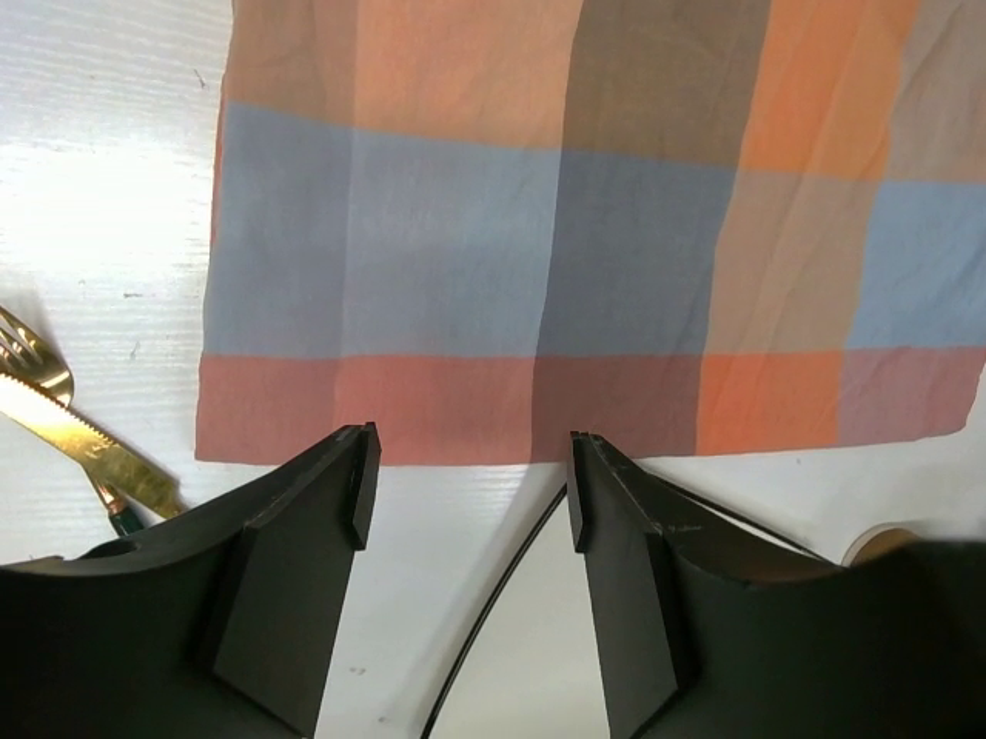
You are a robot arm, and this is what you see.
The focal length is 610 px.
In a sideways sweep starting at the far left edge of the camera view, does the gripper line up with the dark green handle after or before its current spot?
before
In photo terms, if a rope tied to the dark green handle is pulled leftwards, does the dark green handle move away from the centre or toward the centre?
away from the centre
